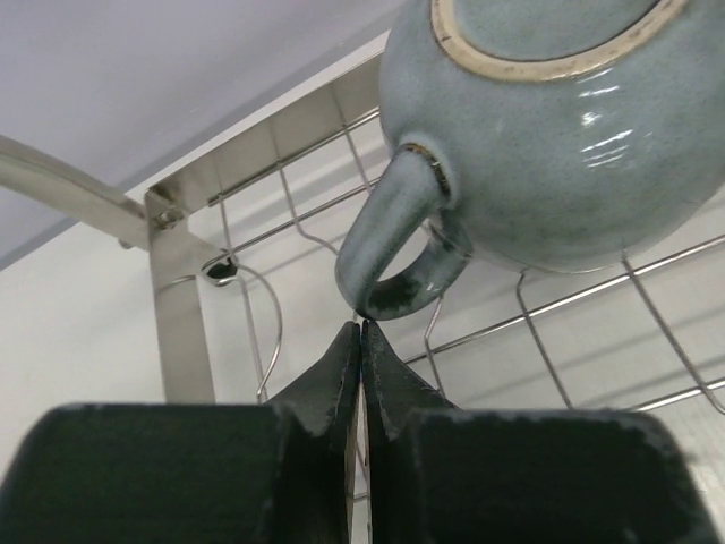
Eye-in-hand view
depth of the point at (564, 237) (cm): 10.9
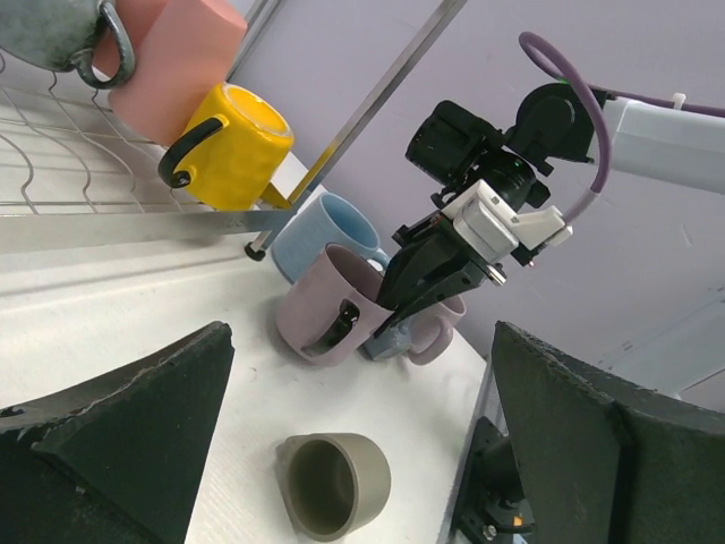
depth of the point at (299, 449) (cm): 31.1
